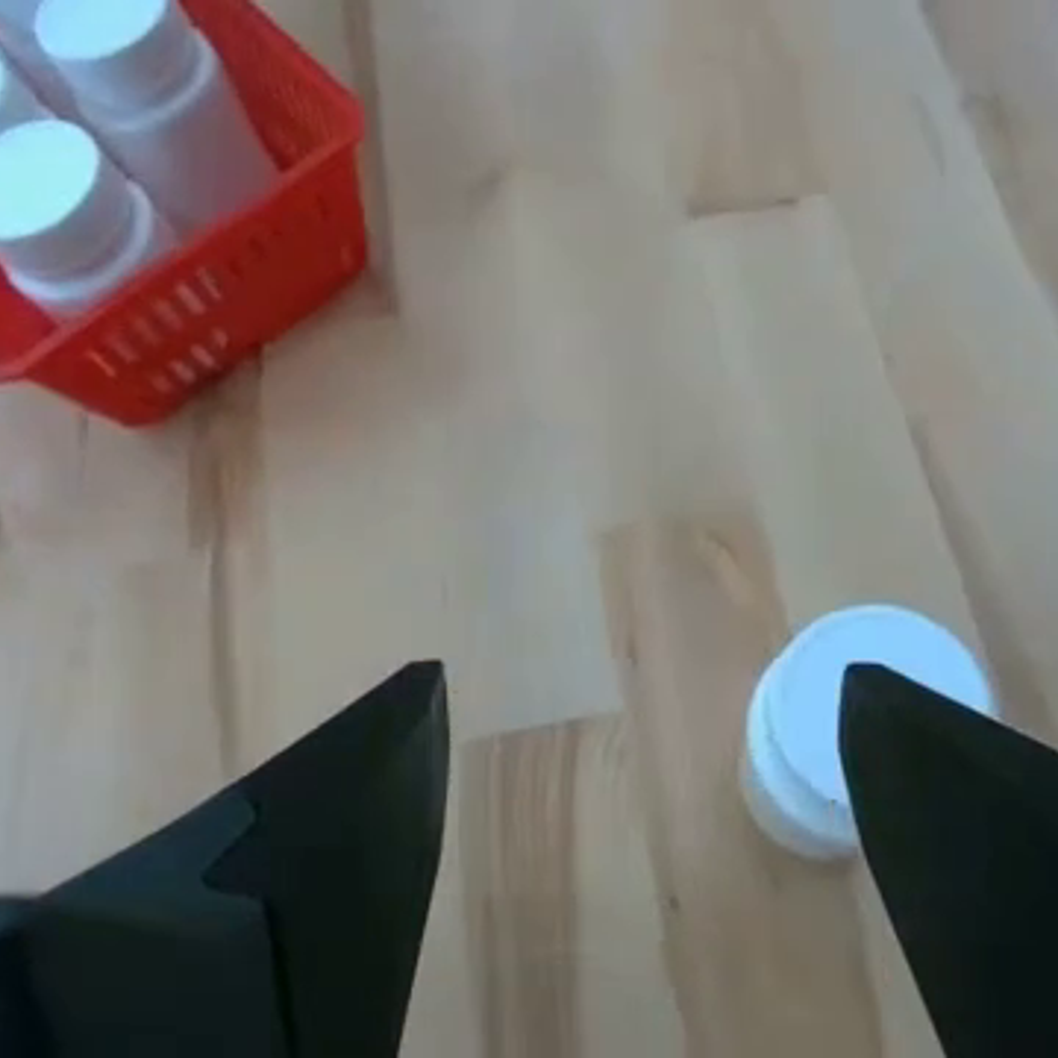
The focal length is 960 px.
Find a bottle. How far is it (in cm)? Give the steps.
Position in the image: (72, 230)
Endpoints: (1, 260), (113, 166)
Size in pixels = sqrt((113 - 1)**2 + (260 - 166)**2) = 146 px
Physical size ~ 3.4 cm
Distance = focal length * physical size / size in pixels = 960 * 3.4 / 146 = 22.4 cm
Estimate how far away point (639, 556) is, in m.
0.245
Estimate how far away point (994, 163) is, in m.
0.276
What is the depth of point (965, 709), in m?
0.092
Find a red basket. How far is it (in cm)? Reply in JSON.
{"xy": [130, 357], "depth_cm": 24.4}
